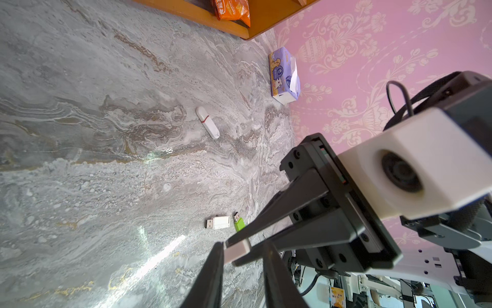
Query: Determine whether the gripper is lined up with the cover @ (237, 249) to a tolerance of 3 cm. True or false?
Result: true
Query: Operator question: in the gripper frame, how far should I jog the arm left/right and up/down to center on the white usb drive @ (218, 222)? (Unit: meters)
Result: 0.042 m to the left, 0.138 m down
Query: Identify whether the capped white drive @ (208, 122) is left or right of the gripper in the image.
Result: left
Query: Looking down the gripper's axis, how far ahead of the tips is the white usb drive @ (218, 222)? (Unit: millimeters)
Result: 142 mm
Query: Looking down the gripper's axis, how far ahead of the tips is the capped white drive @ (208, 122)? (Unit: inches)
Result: 8.5 in
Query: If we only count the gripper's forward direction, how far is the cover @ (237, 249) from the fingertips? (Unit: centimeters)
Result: 1.0 cm
